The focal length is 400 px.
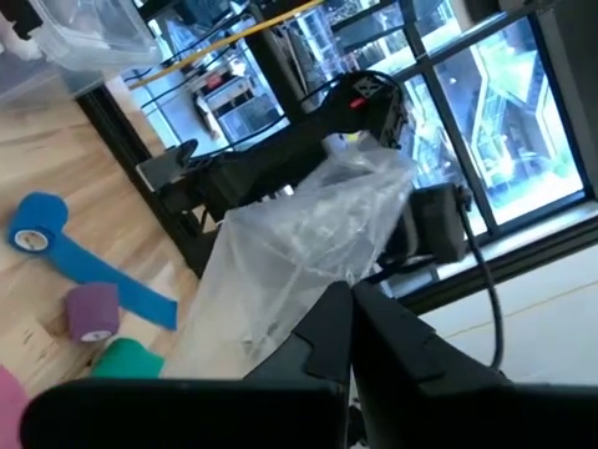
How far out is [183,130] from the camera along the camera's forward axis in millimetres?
3135

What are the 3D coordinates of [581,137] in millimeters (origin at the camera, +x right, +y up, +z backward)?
(2278, 699, -3213)

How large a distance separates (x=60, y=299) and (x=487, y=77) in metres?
3.66

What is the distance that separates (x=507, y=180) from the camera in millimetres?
3504

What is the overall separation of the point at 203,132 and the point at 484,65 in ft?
7.96

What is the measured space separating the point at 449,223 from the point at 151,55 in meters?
0.51

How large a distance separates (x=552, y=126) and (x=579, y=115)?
20.7 cm

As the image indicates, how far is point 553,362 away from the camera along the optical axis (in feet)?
9.20

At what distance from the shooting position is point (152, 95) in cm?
296.6

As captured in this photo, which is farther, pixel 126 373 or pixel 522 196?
pixel 522 196

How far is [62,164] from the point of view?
55.9 centimetres

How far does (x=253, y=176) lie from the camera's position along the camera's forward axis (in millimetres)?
664

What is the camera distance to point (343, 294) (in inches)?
3.58

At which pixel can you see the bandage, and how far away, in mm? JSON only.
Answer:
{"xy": [92, 311], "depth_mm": 441}

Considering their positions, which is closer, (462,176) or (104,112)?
(104,112)

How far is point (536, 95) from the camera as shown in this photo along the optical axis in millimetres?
3293

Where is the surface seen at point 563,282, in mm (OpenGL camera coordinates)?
(1836, -402, -2754)
